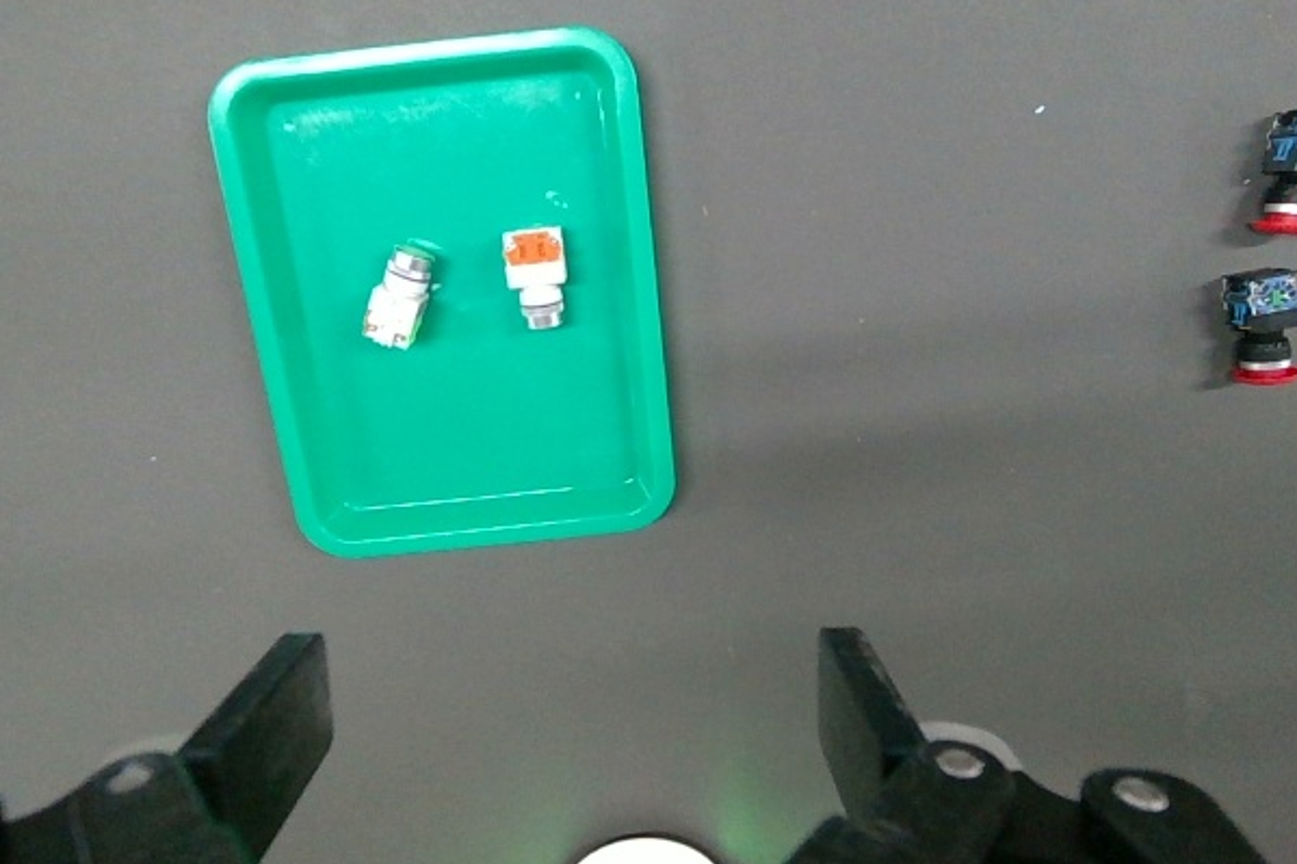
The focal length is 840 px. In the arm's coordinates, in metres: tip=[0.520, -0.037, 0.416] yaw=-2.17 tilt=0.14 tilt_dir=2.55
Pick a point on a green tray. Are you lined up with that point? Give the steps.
Green tray: pixel (496, 434)
Spot straight below the gripper: (614, 320)
Offset right in the image ≈ -0.085 m
Offset up in the image ≈ -0.081 m
Image right, in the arm's axes = (cos(yaw), sin(yaw)) = (cos(-2.17), sin(-2.17)) = (-0.564, -0.826)
Image up, in the arm's axes = (-sin(yaw), cos(yaw)) = (0.826, -0.564)
Move = offset right * image right + offset up * image up = -0.085 * (-0.564, -0.826) + (-0.081) * (0.826, -0.564) = (-0.019, 0.116) m
Goal = tip + move = (0.520, -0.037) + (-0.019, 0.116) = (0.501, 0.079) m
Distance to move = sqrt((-0.019)^2 + 0.116^2) = 0.118 m
Lined up (within 0.02 m)? 0.118 >= 0.02, so no
